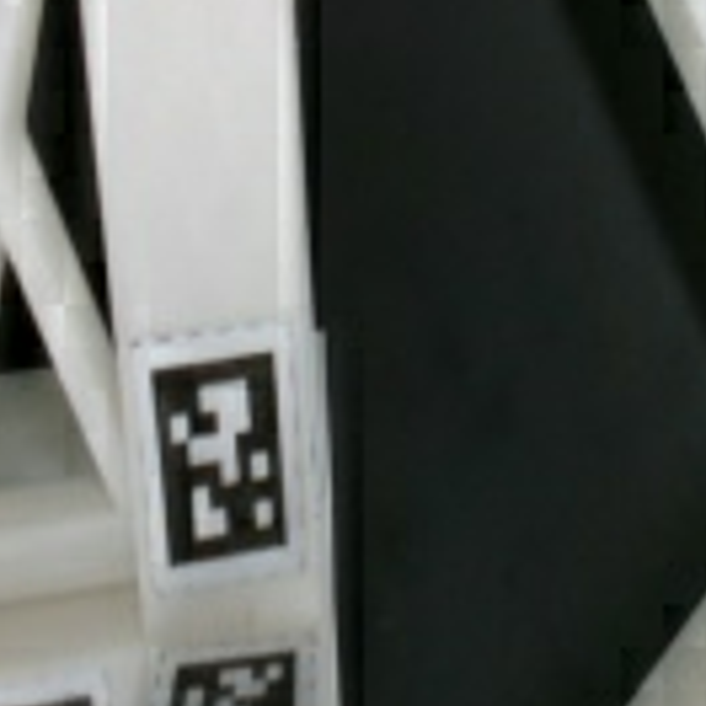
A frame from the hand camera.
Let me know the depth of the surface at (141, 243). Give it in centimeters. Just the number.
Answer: 14.0
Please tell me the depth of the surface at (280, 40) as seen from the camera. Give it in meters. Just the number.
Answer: 0.138
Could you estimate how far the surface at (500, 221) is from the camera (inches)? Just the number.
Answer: 9.5
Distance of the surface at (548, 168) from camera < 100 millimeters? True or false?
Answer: false
